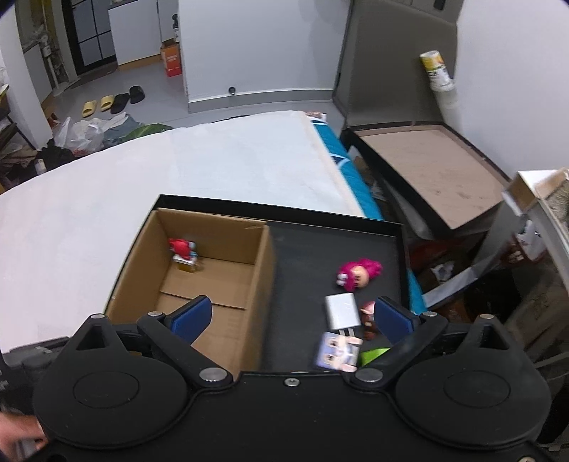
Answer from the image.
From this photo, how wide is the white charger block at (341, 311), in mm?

about 43 mm

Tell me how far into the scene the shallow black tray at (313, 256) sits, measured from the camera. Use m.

about 0.40 m

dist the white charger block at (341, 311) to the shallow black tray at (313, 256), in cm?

about 10 cm

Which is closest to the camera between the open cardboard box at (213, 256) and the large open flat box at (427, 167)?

the open cardboard box

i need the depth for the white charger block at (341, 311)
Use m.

about 0.33 m

